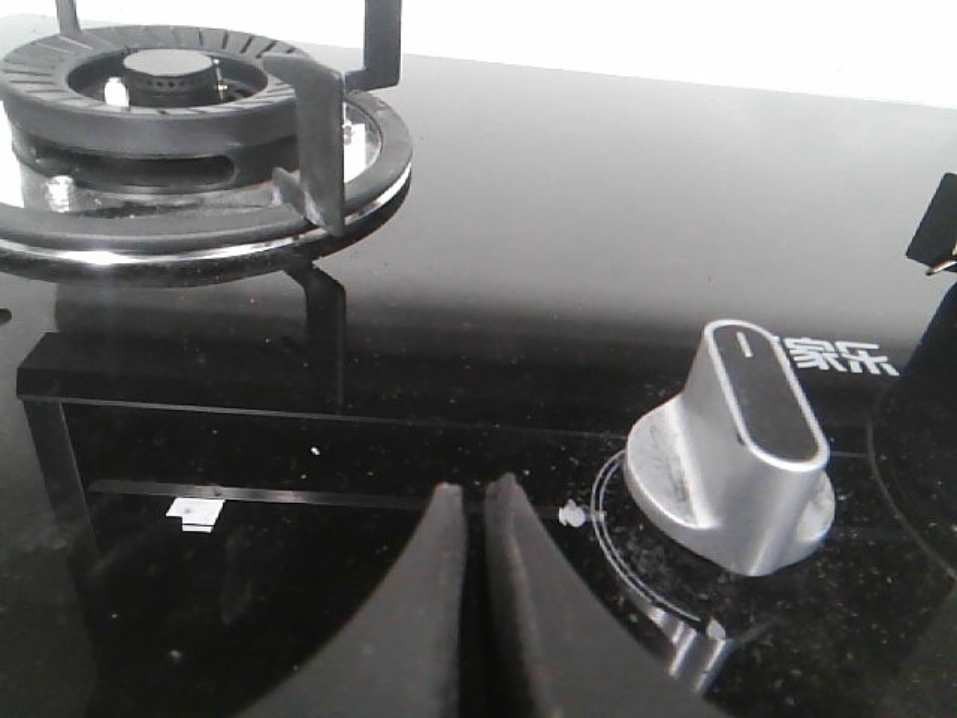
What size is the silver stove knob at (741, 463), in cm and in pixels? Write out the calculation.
True size ≈ 4.1 cm
Opposite edges: (683, 544), (799, 384)
Size in the image = √((799 − 683)² + (544 − 384)²) = 198 px
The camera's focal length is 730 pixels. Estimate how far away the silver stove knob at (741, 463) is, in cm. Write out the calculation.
Depth = focal length × true size / size in the image = 730 × 4.1 / 198 = 15.1 cm
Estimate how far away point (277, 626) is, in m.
0.14
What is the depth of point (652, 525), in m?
0.17
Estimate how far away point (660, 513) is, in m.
0.16
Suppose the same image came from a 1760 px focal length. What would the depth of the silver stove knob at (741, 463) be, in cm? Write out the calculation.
Depth = focal length × true size / size in the image = 1760 × 4.1 / 198 = 36.4 cm
